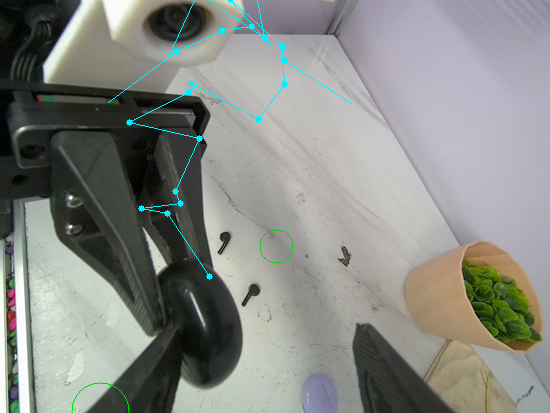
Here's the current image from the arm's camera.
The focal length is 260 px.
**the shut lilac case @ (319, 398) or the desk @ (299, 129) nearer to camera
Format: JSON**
{"result": "shut lilac case"}

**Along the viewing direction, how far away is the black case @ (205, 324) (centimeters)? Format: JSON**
{"result_cm": 9.4}

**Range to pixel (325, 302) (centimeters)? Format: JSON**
{"result_cm": 41.1}

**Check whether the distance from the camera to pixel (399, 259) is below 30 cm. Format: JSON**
{"result": false}

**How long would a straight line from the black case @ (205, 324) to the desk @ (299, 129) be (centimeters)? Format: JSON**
{"result_cm": 48.4}

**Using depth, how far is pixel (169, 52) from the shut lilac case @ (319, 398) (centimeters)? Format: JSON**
{"result_cm": 39.1}

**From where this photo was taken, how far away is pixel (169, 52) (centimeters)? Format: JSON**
{"result_cm": 8.3}

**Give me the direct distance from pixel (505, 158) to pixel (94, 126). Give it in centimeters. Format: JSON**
{"result_cm": 62.2}

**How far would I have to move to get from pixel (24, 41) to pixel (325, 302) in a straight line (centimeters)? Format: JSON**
{"result_cm": 41.9}

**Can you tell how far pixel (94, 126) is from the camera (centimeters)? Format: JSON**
{"result_cm": 10.1}

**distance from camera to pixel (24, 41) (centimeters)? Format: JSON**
{"result_cm": 13.0}

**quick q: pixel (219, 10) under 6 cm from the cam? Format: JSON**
{"result": false}

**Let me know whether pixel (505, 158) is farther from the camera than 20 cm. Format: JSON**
{"result": true}

